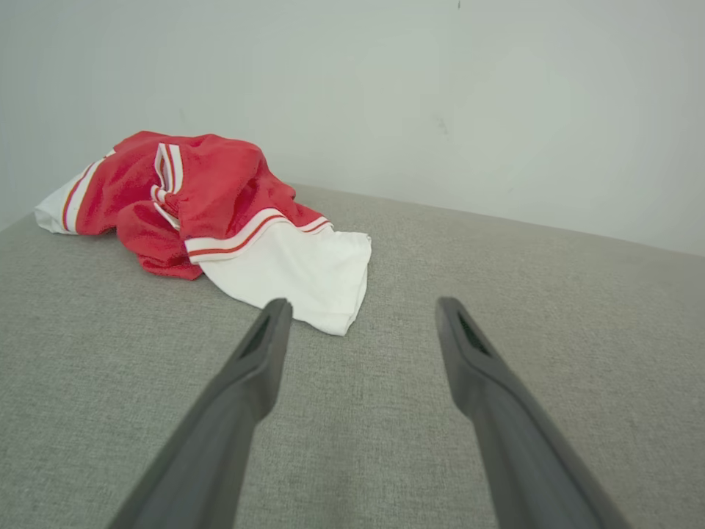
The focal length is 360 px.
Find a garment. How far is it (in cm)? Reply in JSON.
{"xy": [205, 215], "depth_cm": 25.6}
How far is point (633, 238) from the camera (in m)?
0.715
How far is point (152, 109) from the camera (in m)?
0.604
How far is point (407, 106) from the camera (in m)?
0.594
